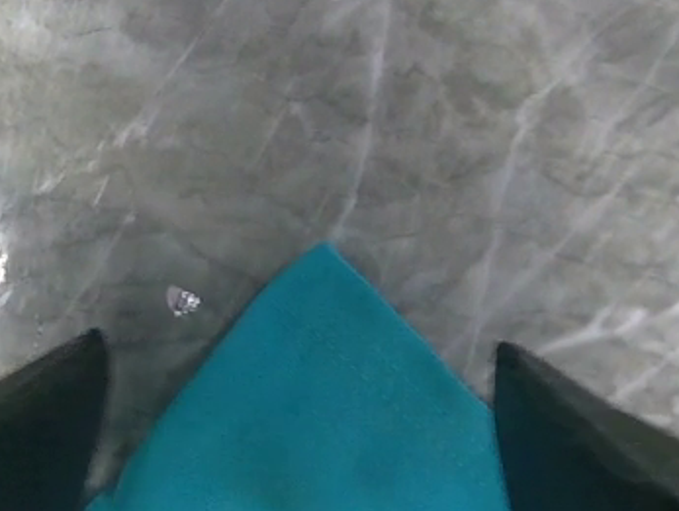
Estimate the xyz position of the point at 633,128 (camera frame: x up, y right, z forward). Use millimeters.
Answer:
(28, 64, 167)

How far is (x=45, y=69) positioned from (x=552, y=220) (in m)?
0.11

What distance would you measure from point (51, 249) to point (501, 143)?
3.72 inches

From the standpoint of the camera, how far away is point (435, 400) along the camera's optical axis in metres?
0.17

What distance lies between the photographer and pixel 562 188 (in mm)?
169

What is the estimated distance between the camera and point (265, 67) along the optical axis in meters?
0.15

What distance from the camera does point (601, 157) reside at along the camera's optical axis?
0.551 ft

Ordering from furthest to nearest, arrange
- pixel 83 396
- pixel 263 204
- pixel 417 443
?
pixel 417 443
pixel 263 204
pixel 83 396

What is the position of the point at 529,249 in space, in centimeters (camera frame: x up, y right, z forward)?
(0.1, 4.2, 17.2)

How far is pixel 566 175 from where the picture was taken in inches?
6.60

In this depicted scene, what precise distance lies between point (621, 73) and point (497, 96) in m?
0.03

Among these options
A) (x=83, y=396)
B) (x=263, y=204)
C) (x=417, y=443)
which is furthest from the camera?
(x=417, y=443)

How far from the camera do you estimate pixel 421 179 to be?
0.16 meters

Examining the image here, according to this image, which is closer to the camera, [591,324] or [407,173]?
[407,173]

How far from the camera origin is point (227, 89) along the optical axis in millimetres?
148

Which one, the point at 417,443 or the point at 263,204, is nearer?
the point at 263,204

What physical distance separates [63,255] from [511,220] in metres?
0.09

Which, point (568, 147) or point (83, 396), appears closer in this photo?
point (83, 396)

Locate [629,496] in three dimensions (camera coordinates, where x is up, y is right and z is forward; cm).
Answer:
(-2.5, 3.0, 8.0)

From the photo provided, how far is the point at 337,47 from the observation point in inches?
5.89

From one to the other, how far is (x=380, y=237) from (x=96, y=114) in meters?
0.06

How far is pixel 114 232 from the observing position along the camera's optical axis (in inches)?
5.98

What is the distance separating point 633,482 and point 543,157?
9.7cm
